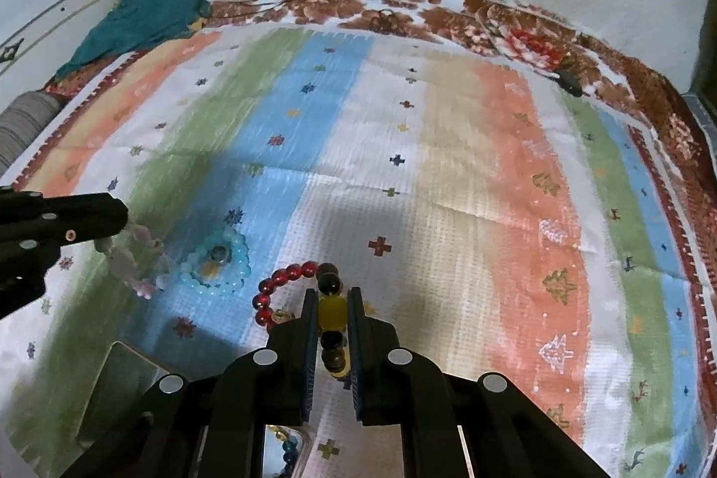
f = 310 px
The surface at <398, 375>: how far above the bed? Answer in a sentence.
It's 0.153 metres up.
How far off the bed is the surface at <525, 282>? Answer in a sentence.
Its height is 0.000 metres.
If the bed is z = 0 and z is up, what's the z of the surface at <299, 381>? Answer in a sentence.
Its height is 0.153 metres.
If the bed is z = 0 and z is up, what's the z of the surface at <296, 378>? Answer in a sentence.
It's 0.152 metres up.
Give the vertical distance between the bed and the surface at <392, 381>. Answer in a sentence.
Its height is 0.151 metres.
